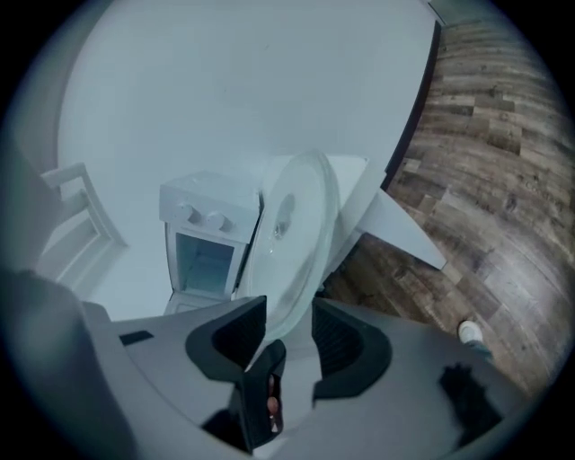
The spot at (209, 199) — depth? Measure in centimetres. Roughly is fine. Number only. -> 27
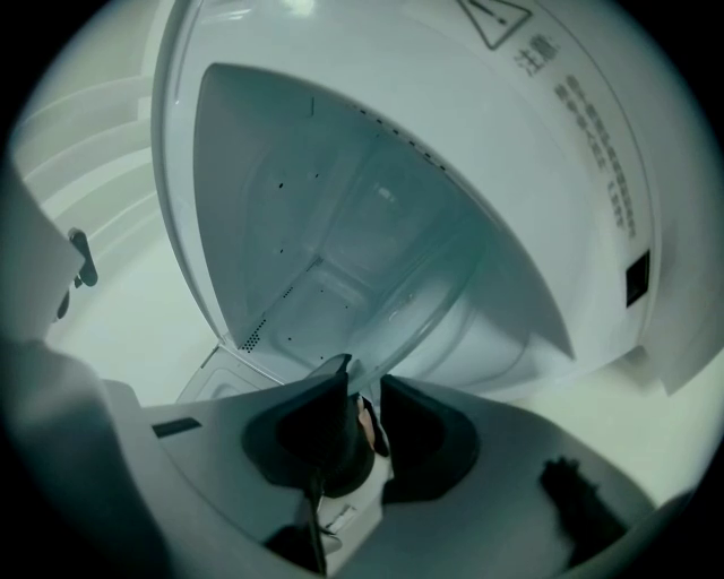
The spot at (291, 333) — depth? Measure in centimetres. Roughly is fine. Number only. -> 27
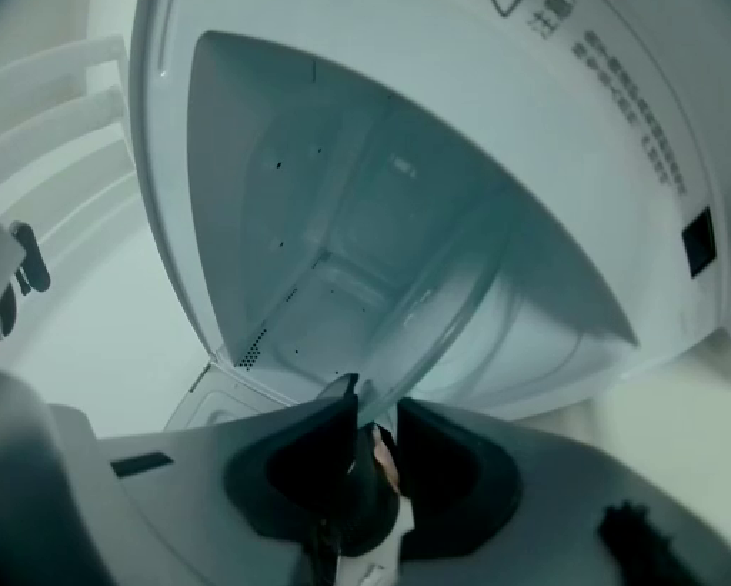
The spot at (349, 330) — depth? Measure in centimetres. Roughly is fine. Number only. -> 34
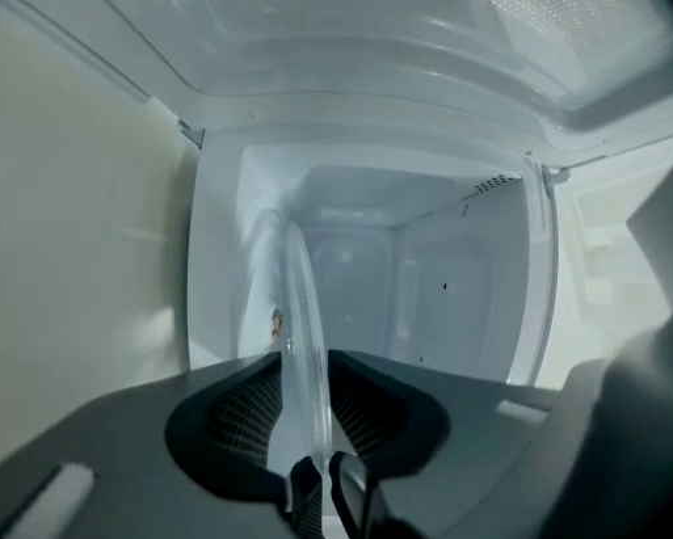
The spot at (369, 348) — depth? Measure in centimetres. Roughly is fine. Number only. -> 37
